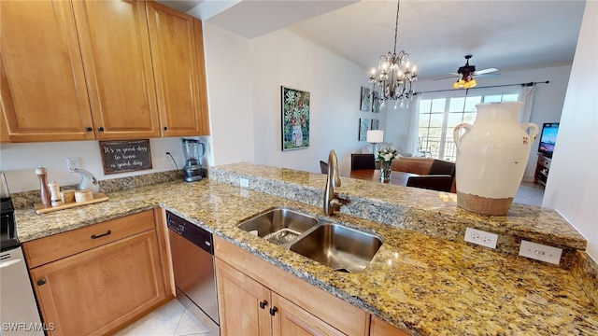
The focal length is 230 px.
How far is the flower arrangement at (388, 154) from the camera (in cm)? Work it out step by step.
Edges: (376, 155), (398, 155)
Real size ≈ 27.1 cm
Size in pixels = 398 - 376 = 22 px
Distance = focal length · real size / size in pixels = 230 · 27.1 / 22 = 283.3 cm
